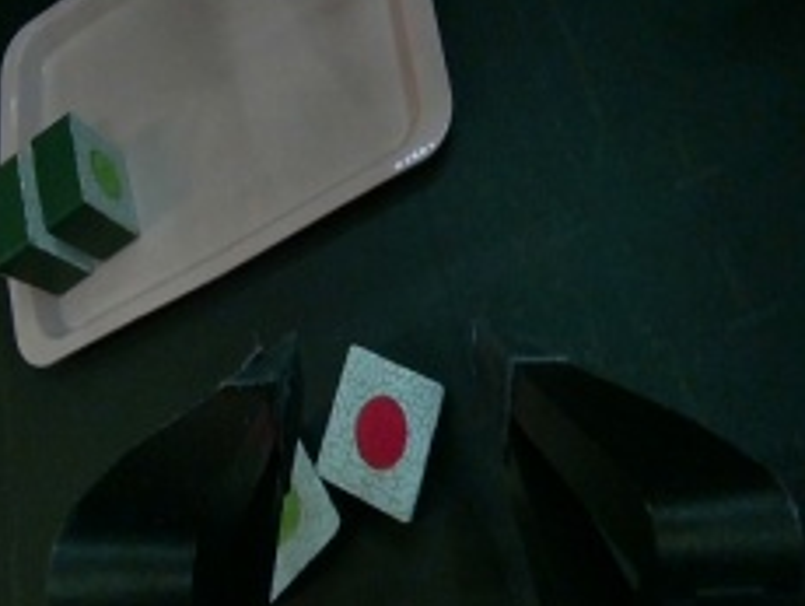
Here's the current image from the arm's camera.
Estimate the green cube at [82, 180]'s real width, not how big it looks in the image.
I'd put it at 0.036 m.
